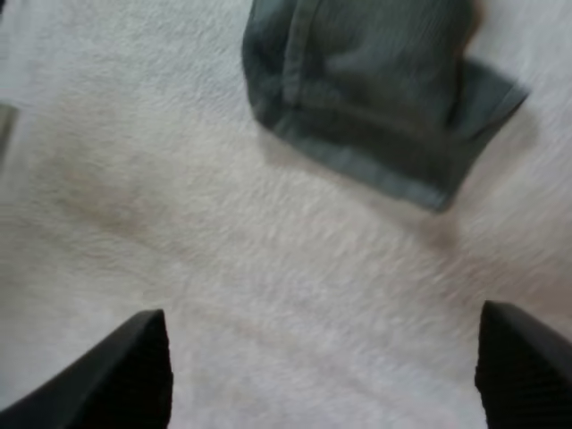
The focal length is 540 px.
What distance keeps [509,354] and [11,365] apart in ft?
1.55

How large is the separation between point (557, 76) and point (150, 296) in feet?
1.03

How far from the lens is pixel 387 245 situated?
0.35 meters

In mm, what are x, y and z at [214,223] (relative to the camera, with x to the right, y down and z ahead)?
(-58, 1, 405)

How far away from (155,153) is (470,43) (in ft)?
0.81

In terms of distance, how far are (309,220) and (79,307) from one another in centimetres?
21.0

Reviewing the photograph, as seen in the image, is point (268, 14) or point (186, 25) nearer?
point (268, 14)

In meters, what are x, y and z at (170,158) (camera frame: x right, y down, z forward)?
(-0.097, -0.051, 0.433)

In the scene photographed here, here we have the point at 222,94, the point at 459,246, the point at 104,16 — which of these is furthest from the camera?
the point at 104,16

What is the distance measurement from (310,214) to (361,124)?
0.07 meters

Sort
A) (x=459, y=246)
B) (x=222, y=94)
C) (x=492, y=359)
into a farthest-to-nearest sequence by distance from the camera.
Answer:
(x=222, y=94), (x=459, y=246), (x=492, y=359)

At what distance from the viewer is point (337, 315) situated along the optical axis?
35.3cm

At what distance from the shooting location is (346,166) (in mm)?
369

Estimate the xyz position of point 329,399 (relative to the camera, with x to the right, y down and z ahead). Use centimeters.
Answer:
(2.3, 11.2, 34.5)

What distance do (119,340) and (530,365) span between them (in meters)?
0.07

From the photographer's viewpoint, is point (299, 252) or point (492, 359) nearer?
point (492, 359)

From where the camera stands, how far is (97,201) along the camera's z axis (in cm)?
45.7

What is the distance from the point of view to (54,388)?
0.261 ft

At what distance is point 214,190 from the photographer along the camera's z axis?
1.347 ft

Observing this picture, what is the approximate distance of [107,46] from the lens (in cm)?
48.4

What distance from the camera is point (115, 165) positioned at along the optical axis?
456mm

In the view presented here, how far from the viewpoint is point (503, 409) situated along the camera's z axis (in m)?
0.10

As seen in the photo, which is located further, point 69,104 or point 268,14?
point 69,104
